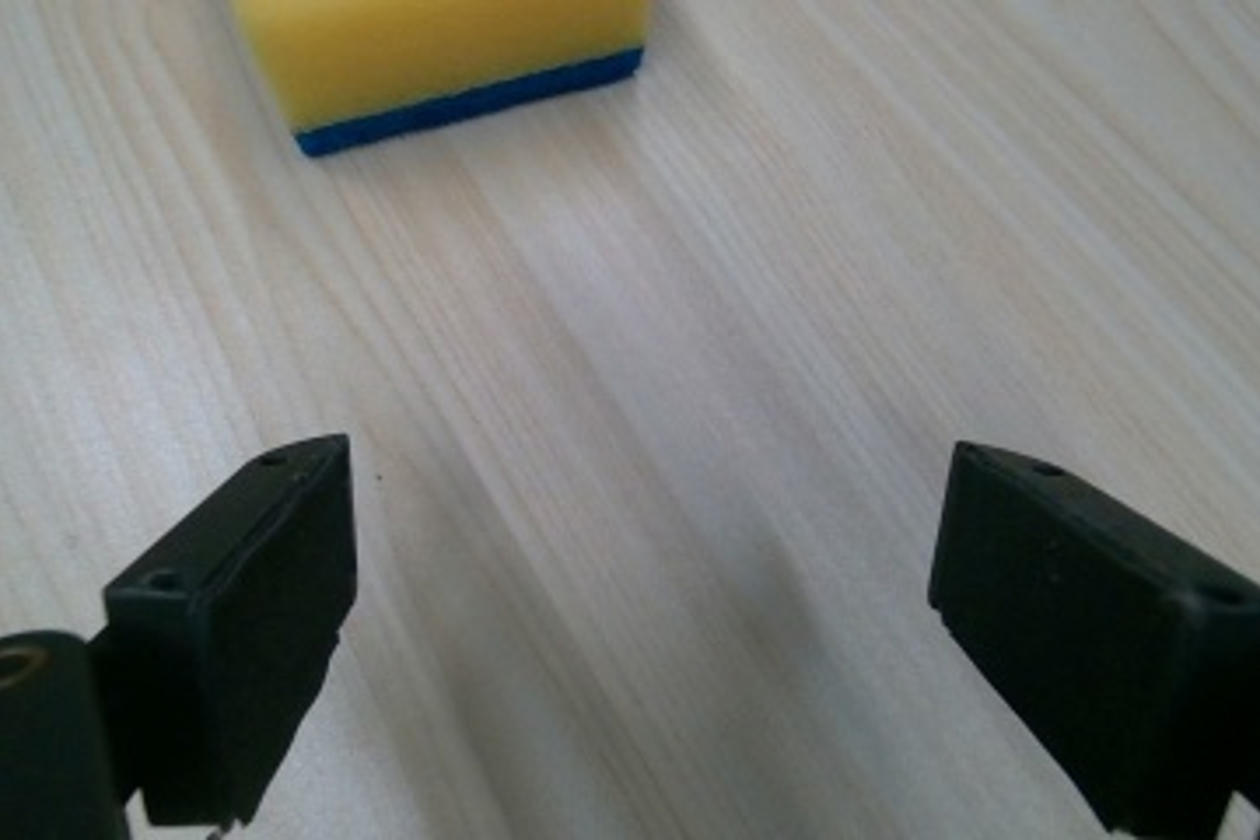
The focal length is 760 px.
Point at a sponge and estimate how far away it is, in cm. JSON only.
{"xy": [383, 68], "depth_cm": 12.9}
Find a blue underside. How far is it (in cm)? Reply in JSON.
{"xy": [600, 71], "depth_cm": 14.9}
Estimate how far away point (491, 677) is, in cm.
12.2
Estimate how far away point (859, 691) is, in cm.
12.3
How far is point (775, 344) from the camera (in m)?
0.139
